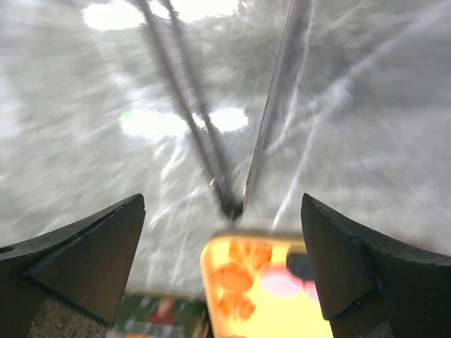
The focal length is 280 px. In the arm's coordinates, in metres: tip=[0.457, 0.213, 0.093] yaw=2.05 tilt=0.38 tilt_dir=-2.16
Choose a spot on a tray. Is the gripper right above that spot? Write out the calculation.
Tray: at (256, 299)
Going straight down, the gripper lands at: (244, 140)
Gap right in the picture ≈ 0.019 m
Gap up in the picture ≈ -0.198 m
Picture right, in the arm's axes = (cos(yaw), sin(yaw)) = (cos(2.05), sin(2.05)) = (-0.461, 0.887)
Picture up, in the arm's axes = (-sin(yaw), cos(yaw)) = (-0.887, -0.461)
Move = gap right · picture right + gap up · picture up = 0.019 · (-0.461, 0.887) + (-0.198) · (-0.887, -0.461) = (0.167, 0.108) m
Goal = tip + move = (0.457, 0.213) + (0.167, 0.108) = (0.624, 0.321) m
Length of the move = √(0.167² + 0.108²) = 0.199 m
Lined up (within 0.02 m)? 0.199 ≥ 0.02, so no
